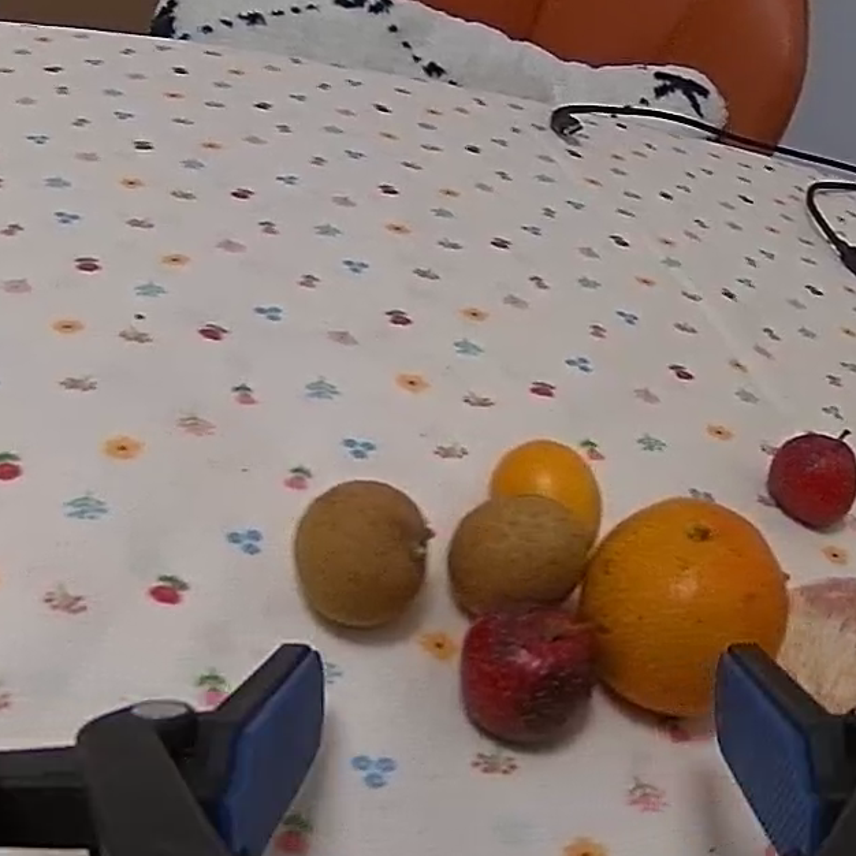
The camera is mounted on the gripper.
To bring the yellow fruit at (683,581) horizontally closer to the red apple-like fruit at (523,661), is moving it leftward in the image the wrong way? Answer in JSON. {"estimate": "no"}
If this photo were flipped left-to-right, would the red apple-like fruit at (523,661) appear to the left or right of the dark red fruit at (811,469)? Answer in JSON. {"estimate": "right"}
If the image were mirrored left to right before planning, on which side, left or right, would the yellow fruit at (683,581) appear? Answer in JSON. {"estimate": "left"}
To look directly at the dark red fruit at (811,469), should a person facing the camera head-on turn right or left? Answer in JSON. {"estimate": "left"}
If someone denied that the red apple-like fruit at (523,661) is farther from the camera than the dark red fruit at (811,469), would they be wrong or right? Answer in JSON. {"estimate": "right"}
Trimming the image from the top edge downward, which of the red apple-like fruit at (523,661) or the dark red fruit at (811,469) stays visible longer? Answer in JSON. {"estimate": "the red apple-like fruit"}
